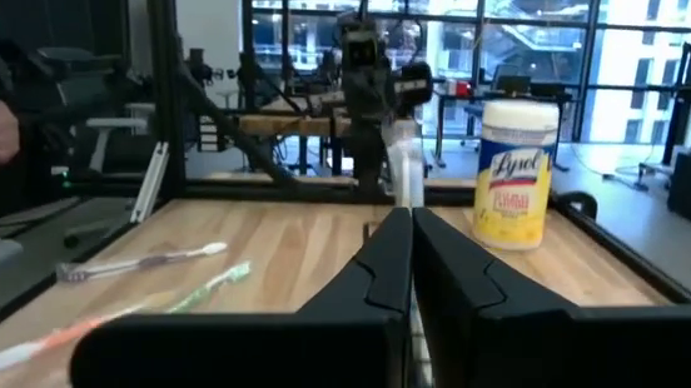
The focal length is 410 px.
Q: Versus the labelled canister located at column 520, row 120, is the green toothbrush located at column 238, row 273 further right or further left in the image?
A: left
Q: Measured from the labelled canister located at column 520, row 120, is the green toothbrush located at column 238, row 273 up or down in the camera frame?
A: down
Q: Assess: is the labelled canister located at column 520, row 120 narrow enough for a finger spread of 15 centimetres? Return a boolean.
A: true
